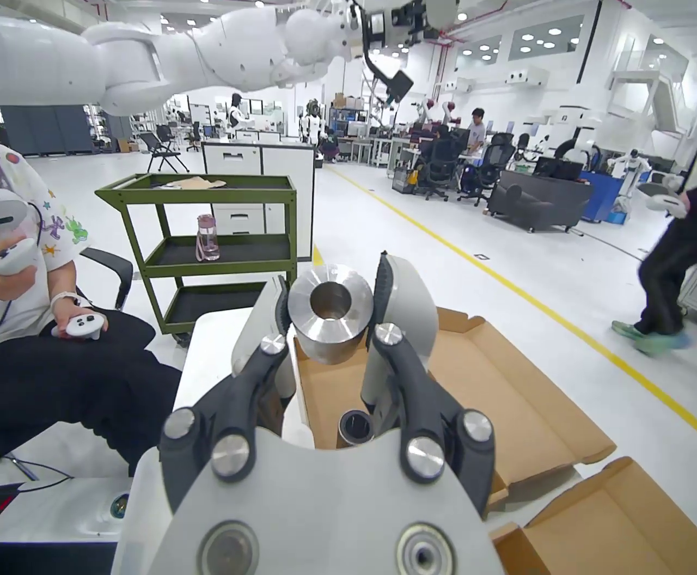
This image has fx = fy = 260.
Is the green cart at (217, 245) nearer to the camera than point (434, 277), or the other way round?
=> the green cart at (217, 245)
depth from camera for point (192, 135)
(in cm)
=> 481.6 cm
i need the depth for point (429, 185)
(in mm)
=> 4013 mm
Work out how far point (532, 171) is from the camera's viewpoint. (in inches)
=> 118.7 in
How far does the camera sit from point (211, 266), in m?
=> 1.097 m
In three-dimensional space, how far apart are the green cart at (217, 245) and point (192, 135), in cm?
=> 489.1 cm
